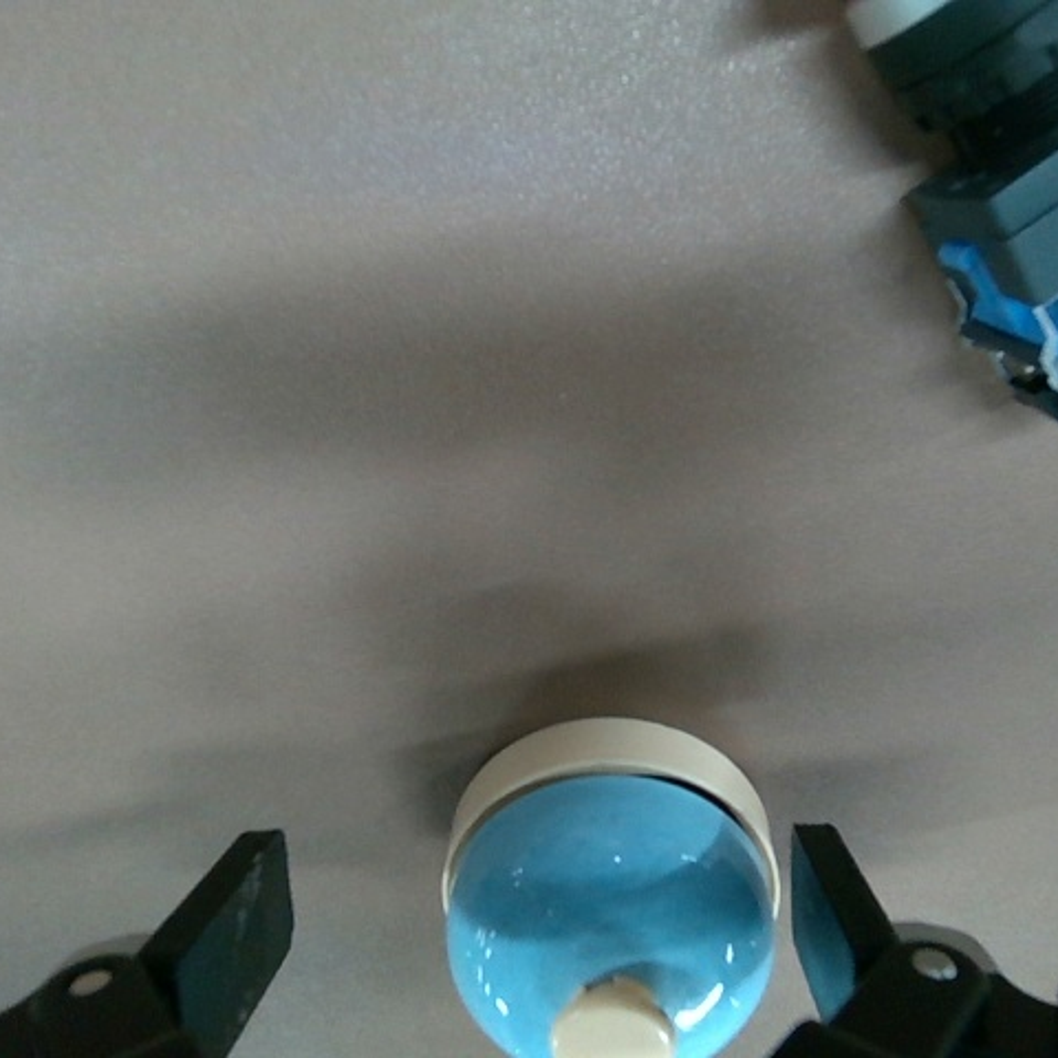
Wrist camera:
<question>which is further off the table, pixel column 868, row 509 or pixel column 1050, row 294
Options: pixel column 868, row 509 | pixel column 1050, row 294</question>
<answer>pixel column 1050, row 294</answer>
